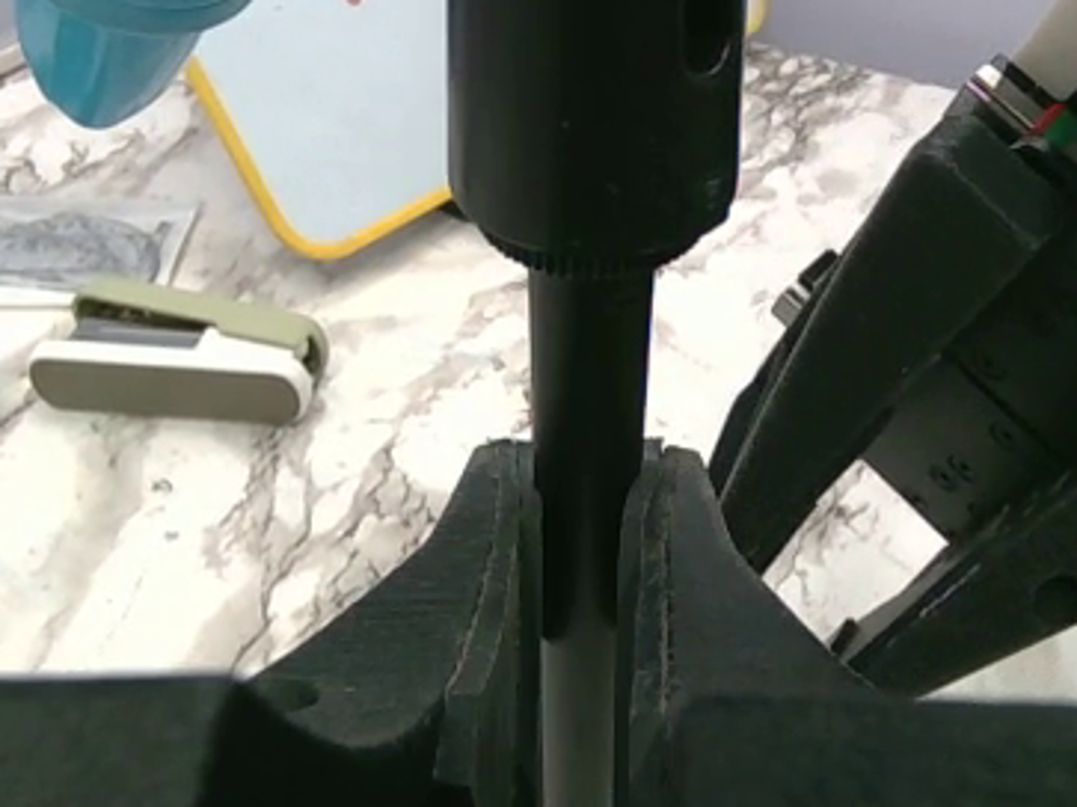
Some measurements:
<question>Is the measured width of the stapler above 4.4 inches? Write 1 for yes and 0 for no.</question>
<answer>0</answer>
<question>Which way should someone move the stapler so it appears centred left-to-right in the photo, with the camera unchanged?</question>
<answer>Right.</answer>
